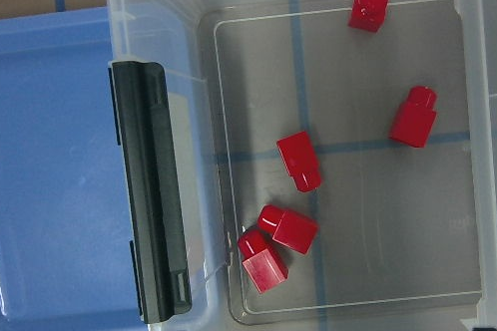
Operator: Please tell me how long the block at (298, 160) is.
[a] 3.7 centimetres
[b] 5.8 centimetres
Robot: [b] 5.8 centimetres
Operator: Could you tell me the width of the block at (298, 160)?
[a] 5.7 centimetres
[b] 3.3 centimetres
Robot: [b] 3.3 centimetres
